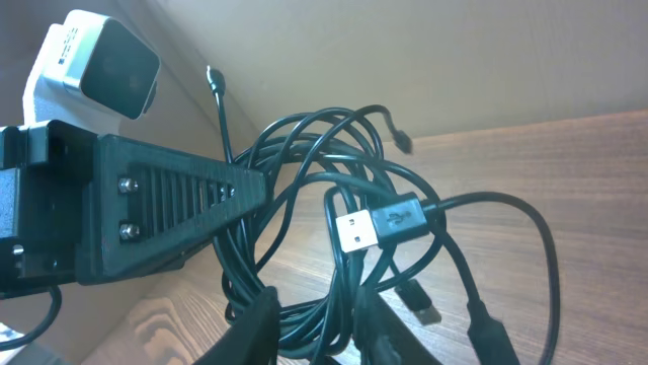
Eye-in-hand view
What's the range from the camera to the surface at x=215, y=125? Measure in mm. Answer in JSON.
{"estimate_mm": 1013}
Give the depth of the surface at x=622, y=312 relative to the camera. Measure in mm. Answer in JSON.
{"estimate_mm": 298}
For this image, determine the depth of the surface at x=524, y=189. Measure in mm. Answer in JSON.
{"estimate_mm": 462}
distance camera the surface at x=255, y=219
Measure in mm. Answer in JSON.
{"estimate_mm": 157}
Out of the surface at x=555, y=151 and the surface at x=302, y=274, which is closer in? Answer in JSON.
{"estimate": "surface at x=555, y=151"}
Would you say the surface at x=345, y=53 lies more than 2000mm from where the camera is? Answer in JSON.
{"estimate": false}
